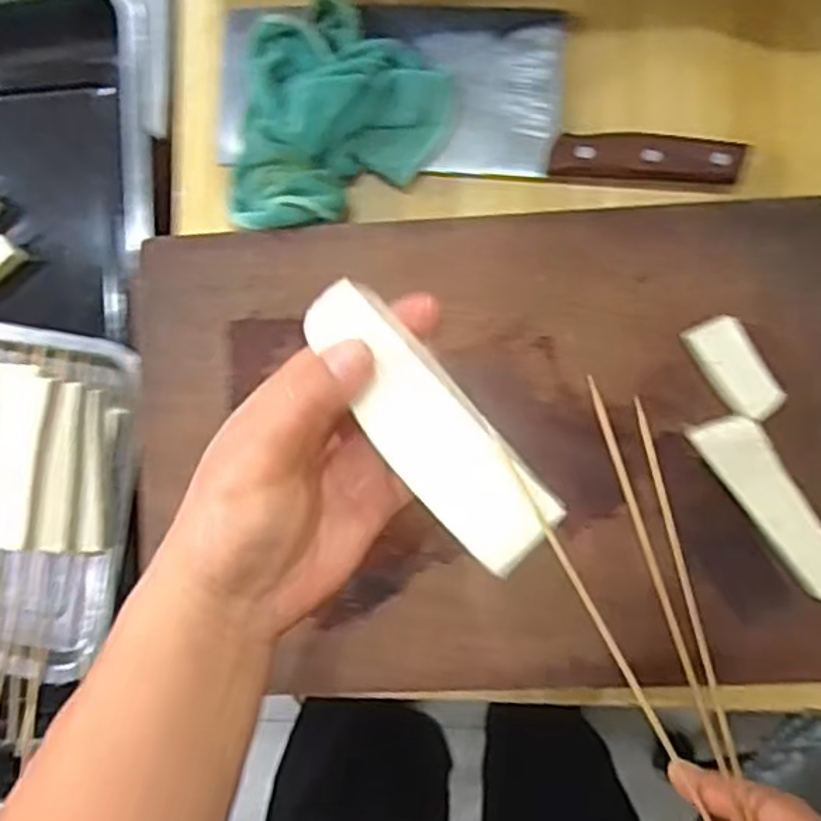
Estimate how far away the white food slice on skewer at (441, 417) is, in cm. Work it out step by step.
Edge pixels: (314, 300), (532, 551)
Actual size ≈ 12.9 cm
Apparent size = √((532 − 314)² + (551 − 300)²) = 332 px
Focal length ≈ 860 px
Distance from the camera = focal length × actual size ÷ apparent size = 860 × 12.9 ÷ 332 = 33.4 cm
